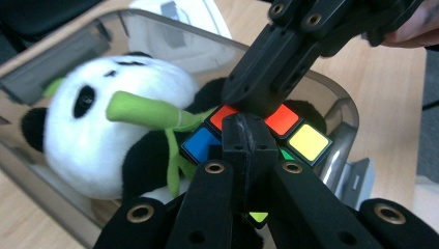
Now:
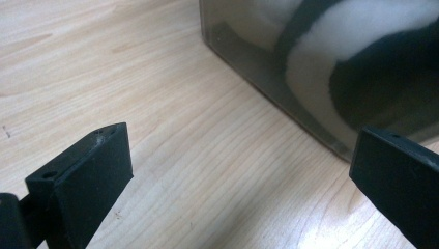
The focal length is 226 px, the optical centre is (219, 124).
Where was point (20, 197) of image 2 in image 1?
out of view
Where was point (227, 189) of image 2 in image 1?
out of view
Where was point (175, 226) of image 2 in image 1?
out of view
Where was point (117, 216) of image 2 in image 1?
out of view
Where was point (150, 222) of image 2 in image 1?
out of view
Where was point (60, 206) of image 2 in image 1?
on the gripper
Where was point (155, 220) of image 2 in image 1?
out of view
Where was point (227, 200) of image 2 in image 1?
out of view
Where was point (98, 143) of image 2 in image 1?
on the gripper
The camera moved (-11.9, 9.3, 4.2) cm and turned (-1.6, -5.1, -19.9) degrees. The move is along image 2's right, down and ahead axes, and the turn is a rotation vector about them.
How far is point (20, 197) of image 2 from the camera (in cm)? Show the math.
In image 1: out of view, so can't triangulate
Depth ≈ 12.8 cm
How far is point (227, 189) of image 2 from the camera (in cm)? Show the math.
In image 1: out of view, so can't triangulate
Depth ≈ 15.0 cm
